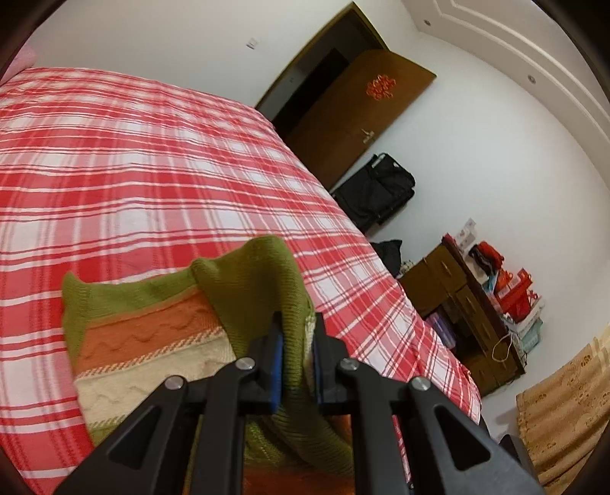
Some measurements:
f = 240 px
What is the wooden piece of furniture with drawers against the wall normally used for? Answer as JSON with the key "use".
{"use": "storing belongings"}
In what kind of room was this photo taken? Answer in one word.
Bedroom
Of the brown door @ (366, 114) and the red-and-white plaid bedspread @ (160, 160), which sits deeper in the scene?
Looks like the brown door.
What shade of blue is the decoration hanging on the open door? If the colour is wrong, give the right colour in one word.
Red
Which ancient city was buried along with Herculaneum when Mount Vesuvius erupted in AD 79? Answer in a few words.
Pompeii, in Roman Italy
